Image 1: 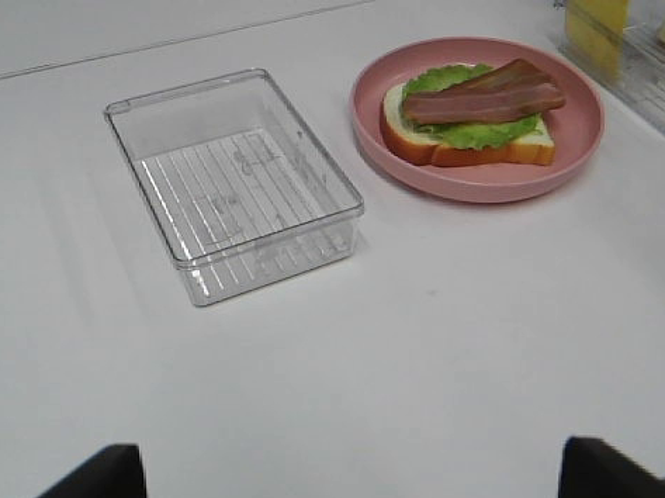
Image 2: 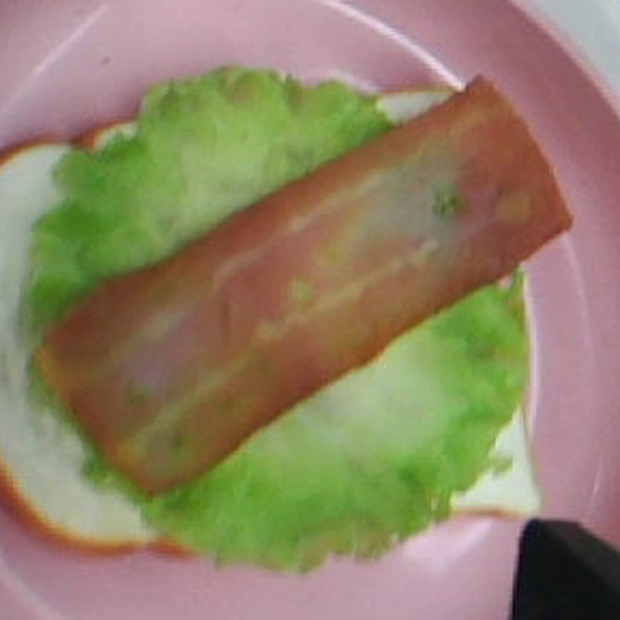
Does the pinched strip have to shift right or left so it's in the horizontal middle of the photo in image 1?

left

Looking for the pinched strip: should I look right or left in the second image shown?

left

